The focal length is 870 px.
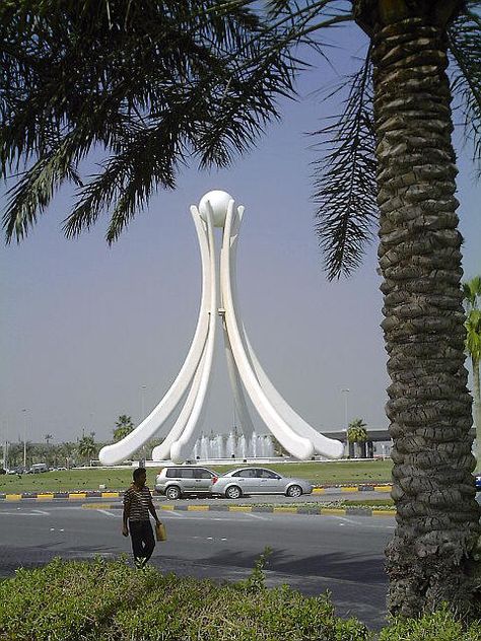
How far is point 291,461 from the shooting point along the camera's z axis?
55219mm

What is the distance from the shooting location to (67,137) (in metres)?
9.00

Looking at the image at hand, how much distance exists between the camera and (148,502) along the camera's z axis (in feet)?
32.4

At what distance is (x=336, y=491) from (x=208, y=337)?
62.5ft

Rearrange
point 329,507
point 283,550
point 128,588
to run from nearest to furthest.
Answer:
1. point 128,588
2. point 283,550
3. point 329,507

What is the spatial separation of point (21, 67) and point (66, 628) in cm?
550

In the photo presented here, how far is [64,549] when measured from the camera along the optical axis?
14688 millimetres

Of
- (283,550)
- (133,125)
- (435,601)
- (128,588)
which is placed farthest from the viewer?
(283,550)

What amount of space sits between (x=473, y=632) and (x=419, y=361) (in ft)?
5.78

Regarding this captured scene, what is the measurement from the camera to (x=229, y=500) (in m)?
27.2

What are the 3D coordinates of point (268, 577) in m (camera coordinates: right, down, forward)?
(0.33, 3.07, 10.37)

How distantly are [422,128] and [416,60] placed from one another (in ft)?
1.66

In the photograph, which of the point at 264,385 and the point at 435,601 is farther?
the point at 264,385

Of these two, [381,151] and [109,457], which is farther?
[109,457]

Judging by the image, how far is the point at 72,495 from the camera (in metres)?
30.5

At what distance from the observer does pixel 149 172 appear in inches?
414

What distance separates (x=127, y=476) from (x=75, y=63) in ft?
134

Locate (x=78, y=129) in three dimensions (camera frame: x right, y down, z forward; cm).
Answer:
(-164, -194, 881)

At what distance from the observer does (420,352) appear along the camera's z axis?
5766 mm

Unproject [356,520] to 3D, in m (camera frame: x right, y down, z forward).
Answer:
(2.53, 4.36, 18.91)

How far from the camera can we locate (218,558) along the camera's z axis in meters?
13.1

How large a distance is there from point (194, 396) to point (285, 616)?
42.4m

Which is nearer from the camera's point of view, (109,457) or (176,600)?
(176,600)
